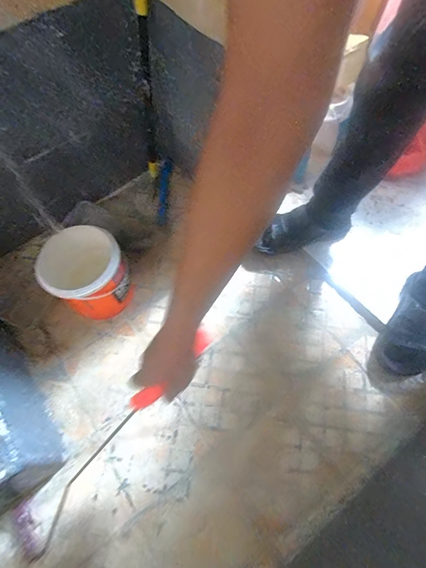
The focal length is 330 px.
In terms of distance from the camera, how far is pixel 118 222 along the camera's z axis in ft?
3.40

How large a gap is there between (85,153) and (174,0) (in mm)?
453

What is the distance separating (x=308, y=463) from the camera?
0.73 meters

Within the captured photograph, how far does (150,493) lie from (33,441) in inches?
10.70

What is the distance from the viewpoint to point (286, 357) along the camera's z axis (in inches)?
33.13

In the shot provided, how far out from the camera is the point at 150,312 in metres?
0.90

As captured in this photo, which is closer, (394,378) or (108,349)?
(394,378)

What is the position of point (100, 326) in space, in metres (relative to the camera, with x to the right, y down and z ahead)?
(-0.308, 0.117, 0.903)

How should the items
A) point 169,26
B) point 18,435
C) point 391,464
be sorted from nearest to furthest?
1. point 18,435
2. point 391,464
3. point 169,26

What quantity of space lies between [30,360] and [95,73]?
0.74m

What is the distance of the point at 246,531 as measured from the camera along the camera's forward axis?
0.68m

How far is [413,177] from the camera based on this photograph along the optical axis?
102.1 cm

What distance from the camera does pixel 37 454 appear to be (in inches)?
25.02

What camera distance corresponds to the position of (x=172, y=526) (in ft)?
2.23

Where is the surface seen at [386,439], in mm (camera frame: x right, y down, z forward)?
(375, 336, 711)

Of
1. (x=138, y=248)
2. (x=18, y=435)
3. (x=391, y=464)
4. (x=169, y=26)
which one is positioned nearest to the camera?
(x=18, y=435)

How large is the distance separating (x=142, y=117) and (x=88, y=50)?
227 millimetres

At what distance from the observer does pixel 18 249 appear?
994 mm

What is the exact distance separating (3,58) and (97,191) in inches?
16.33

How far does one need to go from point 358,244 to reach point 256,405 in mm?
578

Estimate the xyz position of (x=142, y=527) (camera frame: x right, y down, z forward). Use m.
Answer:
(-0.148, 0.509, 0.687)

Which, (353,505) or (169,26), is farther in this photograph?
(169,26)
